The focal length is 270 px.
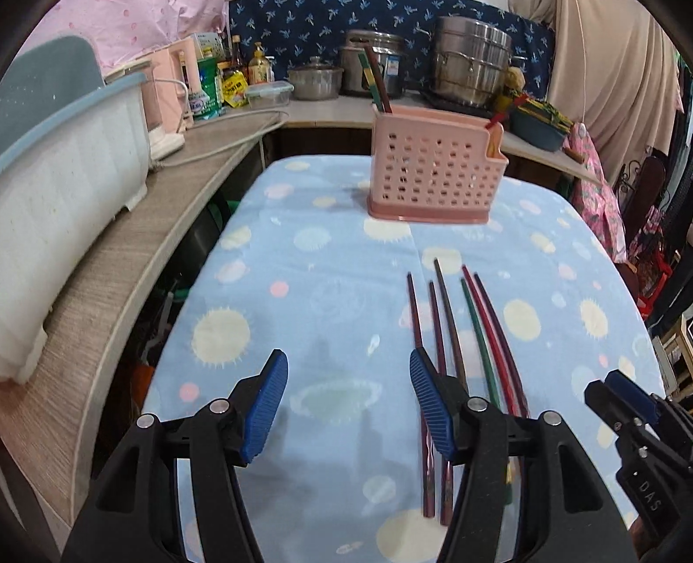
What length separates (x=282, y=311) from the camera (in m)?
0.26

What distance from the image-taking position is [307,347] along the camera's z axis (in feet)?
0.76

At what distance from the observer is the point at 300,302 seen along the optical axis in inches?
10.35

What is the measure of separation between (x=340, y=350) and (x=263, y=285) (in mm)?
109

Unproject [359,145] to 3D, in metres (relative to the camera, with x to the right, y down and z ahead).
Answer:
(0.038, -0.391, 0.706)

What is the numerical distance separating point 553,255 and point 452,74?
0.68 m

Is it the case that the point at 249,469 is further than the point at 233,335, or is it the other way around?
the point at 233,335

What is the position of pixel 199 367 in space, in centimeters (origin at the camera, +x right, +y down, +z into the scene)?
(-13.5, 7.9, 21.2)

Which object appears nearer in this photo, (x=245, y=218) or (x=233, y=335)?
(x=233, y=335)

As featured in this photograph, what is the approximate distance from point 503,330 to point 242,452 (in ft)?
0.87

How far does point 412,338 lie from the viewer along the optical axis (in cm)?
23.9

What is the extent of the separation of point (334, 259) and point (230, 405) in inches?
9.41

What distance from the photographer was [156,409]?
17.9 cm

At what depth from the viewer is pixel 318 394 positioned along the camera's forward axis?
20.4 cm

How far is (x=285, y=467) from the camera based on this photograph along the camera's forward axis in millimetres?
163

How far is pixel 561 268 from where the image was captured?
11.91 inches

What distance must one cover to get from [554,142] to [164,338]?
1204 mm

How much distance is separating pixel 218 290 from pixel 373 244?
0.19 m

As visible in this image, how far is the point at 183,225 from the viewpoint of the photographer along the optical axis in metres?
0.26

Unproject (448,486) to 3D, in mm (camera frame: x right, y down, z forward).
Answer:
(77, 155, 150)

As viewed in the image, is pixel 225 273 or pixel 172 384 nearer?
pixel 172 384

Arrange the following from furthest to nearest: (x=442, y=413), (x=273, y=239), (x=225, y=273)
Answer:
(x=273, y=239), (x=225, y=273), (x=442, y=413)

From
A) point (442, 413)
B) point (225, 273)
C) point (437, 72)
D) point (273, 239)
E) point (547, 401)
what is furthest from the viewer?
point (437, 72)
